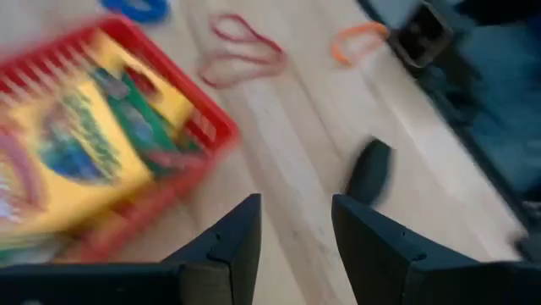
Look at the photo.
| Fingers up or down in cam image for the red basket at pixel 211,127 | up |
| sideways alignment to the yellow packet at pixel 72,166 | 0.108 m left |
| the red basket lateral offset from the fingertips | 0.045 m left |
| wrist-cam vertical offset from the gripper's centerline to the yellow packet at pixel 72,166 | 0.005 m up |
